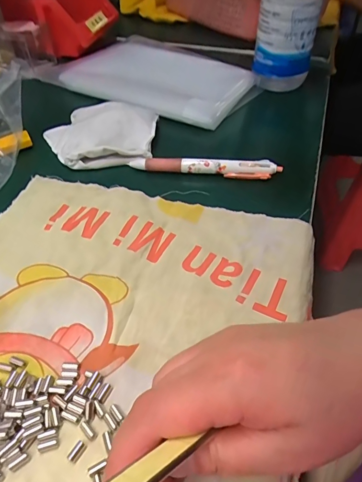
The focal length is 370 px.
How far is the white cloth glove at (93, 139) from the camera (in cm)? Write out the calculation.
Edge pixels: (43, 136), (158, 119)
Real span ≈ 12.1 cm
Span in pixels = √((158 - 43)² + (136 - 119)²) = 116 px
Distance = focal length · real span / span in pixels = 370 · 12.1 / 116 = 38.6 cm
